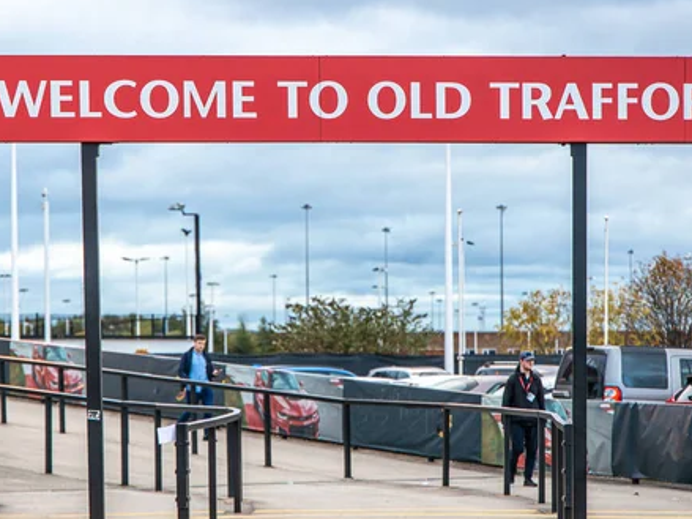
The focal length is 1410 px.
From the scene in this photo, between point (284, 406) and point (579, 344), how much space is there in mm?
14266

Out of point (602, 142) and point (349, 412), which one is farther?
point (349, 412)

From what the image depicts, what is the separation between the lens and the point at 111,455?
19.0 meters

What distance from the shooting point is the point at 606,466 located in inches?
723

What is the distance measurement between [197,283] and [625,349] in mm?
33989

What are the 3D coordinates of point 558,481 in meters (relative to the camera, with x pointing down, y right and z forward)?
(2.15, 2.06, 13.71)

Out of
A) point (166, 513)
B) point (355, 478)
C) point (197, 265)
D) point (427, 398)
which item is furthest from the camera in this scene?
point (197, 265)

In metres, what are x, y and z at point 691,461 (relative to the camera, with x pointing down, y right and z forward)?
(2.46, 4.21, 17.35)

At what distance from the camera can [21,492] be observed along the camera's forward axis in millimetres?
15596

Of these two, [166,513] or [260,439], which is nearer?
[166,513]

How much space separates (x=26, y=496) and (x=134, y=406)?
1.51 meters

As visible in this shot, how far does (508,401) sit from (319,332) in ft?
182

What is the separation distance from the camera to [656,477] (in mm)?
17677

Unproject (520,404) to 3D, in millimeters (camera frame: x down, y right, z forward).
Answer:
(1753, 2114, 17119)

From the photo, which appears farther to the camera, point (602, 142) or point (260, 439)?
point (260, 439)

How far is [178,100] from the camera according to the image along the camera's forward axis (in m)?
8.64

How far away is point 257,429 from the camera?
75.8 feet

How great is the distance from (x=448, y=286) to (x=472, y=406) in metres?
28.8

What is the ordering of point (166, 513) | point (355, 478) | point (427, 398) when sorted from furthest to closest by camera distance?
point (427, 398) > point (355, 478) > point (166, 513)

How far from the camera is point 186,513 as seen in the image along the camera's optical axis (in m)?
11.5

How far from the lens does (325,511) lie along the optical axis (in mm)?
13949

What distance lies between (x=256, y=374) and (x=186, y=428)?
1397 centimetres

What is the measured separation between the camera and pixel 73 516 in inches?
539
